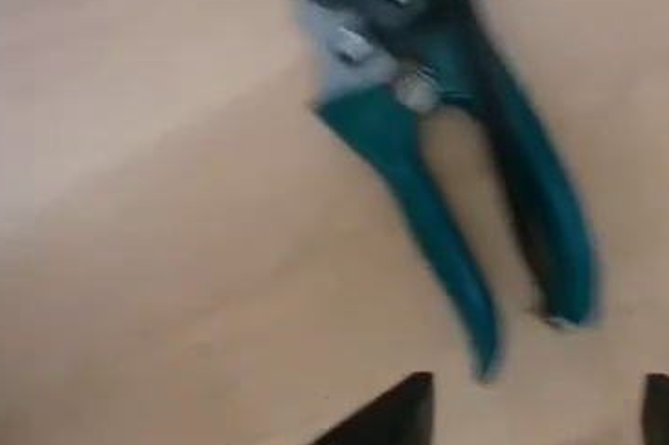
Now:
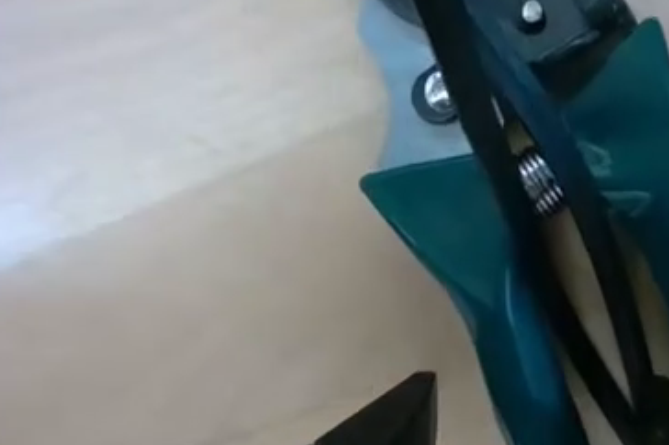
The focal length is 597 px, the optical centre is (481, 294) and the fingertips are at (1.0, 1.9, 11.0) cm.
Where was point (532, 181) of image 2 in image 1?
[415, 94]
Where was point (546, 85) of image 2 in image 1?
[413, 34]
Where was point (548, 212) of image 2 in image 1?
[427, 115]
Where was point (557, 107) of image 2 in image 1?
[422, 47]
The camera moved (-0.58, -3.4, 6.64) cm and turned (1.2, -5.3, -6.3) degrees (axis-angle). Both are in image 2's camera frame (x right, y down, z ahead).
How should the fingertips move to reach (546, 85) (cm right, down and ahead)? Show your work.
In image 1: (413, 34)
Lens distortion: small
Without the rotation = (413, 34) rotated by (-1.2, 5.3, 6.3) degrees = (497, 47)
Parallax in x = 497 - 546 = -49 px
Pixels from centre = 497 - 481 = 16 px
Depth = (focal length * move right - pixels from centre * move ahead) / parallax = (597 * (-0.58) - 16 * 6.64) / (-49) = (-346.26 - 106.24) / (-49) = -452.5 / (-49) = 9.2 cm
Right of the camera = (x - centre x) * depth / focal length = (546 - 481) * 9.2 / 597 = 1.0 cm
Down from the camera = (y - centre y) * depth / focal length = (85 - 294) * 9.2 / 597 = -3.2 cm
From the fingertips = (right, down, depth) - fingertips = (1.0, -3.2, 9.2) - (1.0, 1.9, 11.0) = (0.0, -5.1, -1.8) cm
Between the fingers? no
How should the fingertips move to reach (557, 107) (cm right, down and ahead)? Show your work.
In image 1: (422, 47)
Lens distortion: small
Without the rotation = (422, 47) rotated by (-1.2, 5.3, 6.3) degrees = (504, 60)
Parallax in x = 504 - 557 = -53 px
Pixels from centre = 504 - 481 = 23 px
Depth = (focal length * move right - pixels from centre * move ahead) / parallax = (597 * (-0.58) - 23 * 6.64) / (-53) = (-346.26 - 152.72) / (-53) = -498.98 / (-53) = 9.4 cm
Right of the camera = (x - centre x) * depth / focal length = (557 - 481) * 9.4 / 597 = 1.2 cm
Down from the camera = (y - centre y) * depth / focal length = (107 - 294) * 9.4 / 597 = -2.9 cm
From the fingertips = (right, down, depth) - fingertips = (1.2, -2.9, 9.4) - (1.0, 1.9, 11.0) = (0.2, -4.8, -1.6) cm
Between the fingers? no
